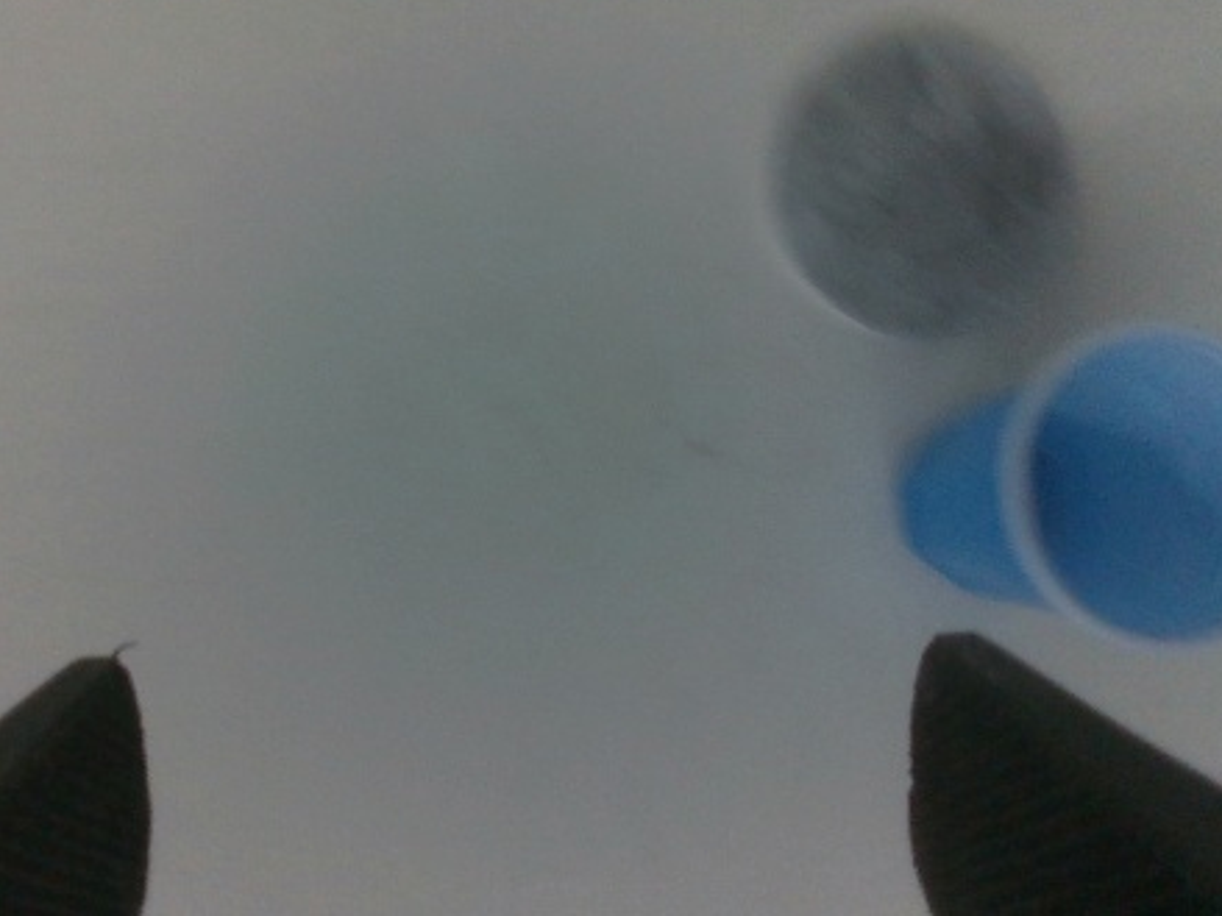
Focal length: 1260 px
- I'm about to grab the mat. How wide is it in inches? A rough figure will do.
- around 3 inches
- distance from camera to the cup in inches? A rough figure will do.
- around 12 inches
